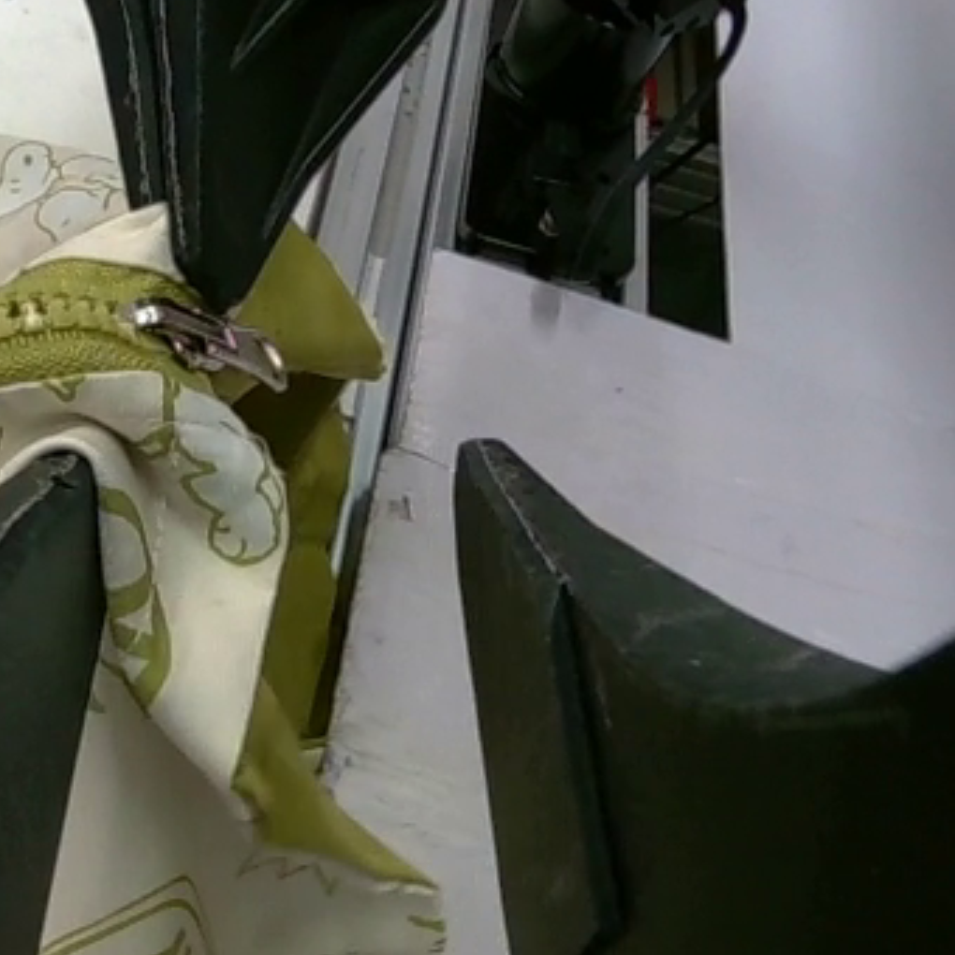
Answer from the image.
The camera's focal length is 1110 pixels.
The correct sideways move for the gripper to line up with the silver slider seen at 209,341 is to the left.
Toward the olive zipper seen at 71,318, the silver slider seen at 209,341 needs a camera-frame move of 0.6 inches left, 0.1 inches up and 0.6 inches back.
